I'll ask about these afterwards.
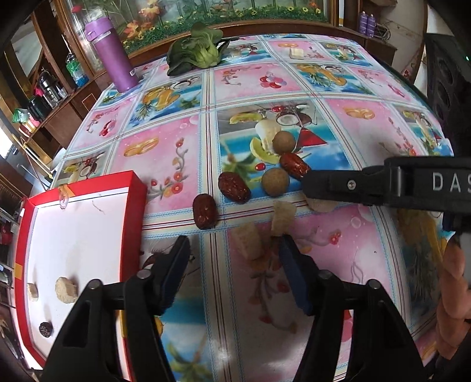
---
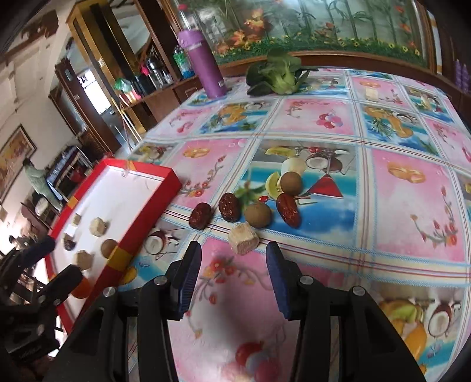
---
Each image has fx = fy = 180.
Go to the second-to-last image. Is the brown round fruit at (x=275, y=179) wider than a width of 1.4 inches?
Nope.
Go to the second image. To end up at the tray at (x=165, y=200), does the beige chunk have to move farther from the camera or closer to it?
farther
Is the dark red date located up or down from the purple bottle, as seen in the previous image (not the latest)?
down
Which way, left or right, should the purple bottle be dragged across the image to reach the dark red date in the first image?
right
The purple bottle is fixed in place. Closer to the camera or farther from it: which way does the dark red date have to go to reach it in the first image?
farther
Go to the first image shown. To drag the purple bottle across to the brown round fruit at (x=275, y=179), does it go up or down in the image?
down
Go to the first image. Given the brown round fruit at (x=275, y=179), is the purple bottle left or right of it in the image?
left
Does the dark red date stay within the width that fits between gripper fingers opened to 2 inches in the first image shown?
Yep.
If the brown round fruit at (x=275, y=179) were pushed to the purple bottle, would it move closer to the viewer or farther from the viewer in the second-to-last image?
farther
